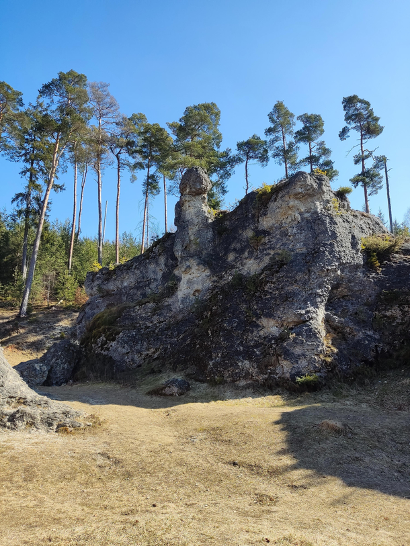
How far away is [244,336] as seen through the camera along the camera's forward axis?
11.9 m

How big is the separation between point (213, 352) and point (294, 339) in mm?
3032

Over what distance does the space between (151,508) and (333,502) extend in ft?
7.70

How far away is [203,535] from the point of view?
340 cm

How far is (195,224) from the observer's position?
644 inches

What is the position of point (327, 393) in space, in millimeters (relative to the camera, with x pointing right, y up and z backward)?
(3508, -3441, -9406)

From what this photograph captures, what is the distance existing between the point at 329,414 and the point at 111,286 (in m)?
14.4

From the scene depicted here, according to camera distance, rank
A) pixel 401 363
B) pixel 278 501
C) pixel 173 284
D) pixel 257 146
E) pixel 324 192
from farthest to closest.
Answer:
pixel 257 146, pixel 173 284, pixel 324 192, pixel 401 363, pixel 278 501

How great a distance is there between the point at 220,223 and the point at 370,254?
6.81m

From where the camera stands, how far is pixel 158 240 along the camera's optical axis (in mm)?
18625

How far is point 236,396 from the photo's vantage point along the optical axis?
1031cm

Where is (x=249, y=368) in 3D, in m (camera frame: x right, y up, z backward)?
(1.47, -3.18, -10.97)

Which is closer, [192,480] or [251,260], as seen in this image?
[192,480]

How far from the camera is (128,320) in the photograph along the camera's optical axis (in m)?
15.8

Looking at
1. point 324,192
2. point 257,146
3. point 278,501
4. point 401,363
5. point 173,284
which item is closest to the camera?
point 278,501

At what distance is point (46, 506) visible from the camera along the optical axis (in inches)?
153

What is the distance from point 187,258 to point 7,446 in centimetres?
1110

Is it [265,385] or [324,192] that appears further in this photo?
[324,192]

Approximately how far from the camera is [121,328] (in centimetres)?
1534

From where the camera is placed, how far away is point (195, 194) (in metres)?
16.8

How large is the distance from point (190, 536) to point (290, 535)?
1.05 meters

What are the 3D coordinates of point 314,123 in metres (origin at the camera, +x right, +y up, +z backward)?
(8.95, 12.22, -26.94)

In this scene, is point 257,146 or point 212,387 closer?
point 212,387
